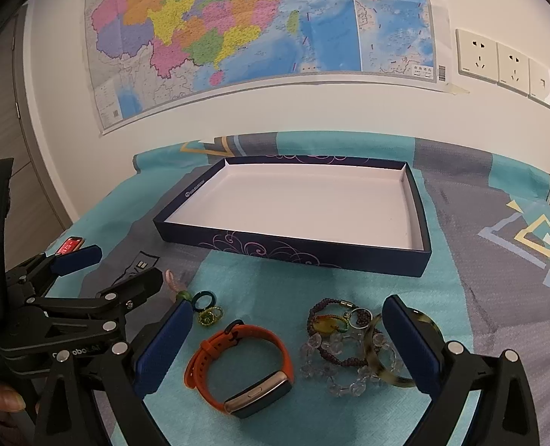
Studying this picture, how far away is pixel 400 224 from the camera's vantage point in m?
0.23

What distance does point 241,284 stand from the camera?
0.664ft

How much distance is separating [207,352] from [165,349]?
0.07 meters

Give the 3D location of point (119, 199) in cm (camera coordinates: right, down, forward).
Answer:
(-33.8, -5.4, 42.4)

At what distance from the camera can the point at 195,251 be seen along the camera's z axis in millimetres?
248

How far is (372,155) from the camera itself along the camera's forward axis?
370 millimetres

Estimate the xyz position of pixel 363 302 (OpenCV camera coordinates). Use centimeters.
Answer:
(6.9, 6.2, 16.5)

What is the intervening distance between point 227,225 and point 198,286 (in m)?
0.09

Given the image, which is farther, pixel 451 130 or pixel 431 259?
pixel 451 130

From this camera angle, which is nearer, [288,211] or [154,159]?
[288,211]

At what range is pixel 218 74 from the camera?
0.39 metres

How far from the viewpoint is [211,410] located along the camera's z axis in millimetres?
112

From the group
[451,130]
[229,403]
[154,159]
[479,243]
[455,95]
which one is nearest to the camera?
[229,403]

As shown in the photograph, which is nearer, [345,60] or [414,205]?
[414,205]

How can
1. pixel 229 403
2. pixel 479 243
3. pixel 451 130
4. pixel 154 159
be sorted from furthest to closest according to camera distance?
1. pixel 154 159
2. pixel 451 130
3. pixel 479 243
4. pixel 229 403

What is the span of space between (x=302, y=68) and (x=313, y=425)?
0.46m

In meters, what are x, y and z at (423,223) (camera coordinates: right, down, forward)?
(0.138, -0.001, 0.186)

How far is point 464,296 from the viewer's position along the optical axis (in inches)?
5.58

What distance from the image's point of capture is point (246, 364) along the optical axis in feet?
0.46

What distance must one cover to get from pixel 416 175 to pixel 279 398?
13.21 inches

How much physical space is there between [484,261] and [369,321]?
0.484ft

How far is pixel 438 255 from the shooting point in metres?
0.18

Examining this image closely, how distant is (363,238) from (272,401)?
17.1 centimetres
